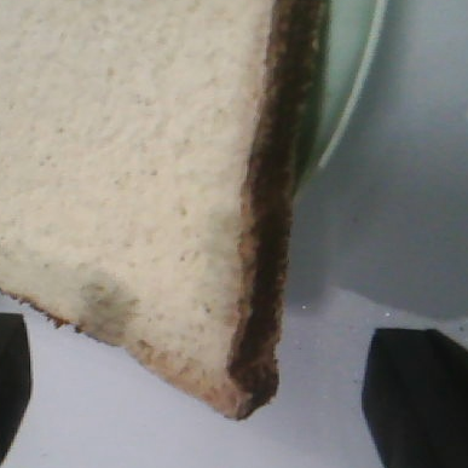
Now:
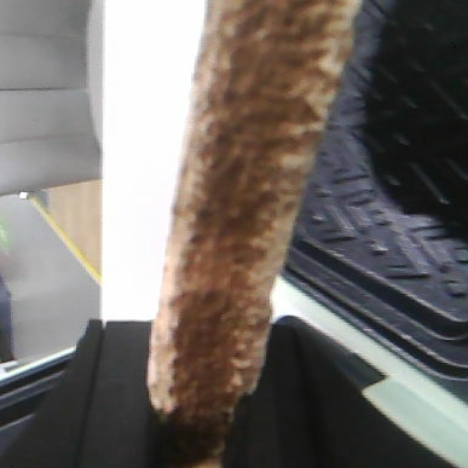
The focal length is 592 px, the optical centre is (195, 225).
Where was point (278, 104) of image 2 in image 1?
moved
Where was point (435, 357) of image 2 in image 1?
out of view
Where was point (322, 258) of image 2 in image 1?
out of view
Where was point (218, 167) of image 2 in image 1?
moved
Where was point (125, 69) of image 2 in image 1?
out of view
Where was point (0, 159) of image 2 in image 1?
out of view
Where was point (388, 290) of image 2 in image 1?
out of view
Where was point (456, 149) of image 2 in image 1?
out of view
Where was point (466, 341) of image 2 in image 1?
out of view
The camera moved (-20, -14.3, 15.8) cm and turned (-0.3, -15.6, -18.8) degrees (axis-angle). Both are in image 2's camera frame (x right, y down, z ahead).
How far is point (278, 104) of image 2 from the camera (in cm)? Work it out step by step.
Same point in image 1: it moved, so can't triangulate
Depth ~ 7.1 cm
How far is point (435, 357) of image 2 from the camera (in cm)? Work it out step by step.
Same point in image 1: out of view, so can't triangulate
Depth ~ 18.3 cm
